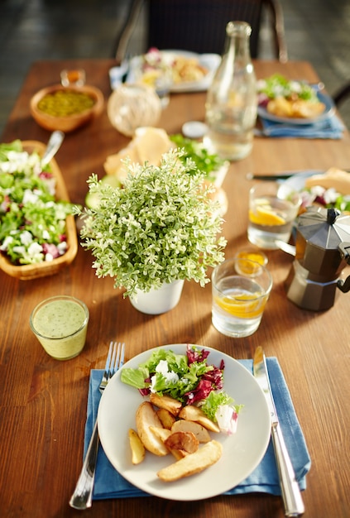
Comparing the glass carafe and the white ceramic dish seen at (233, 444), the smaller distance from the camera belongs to the white ceramic dish.
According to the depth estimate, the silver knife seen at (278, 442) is 39.2 inches from the camera.
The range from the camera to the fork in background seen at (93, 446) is 38.8 inches.
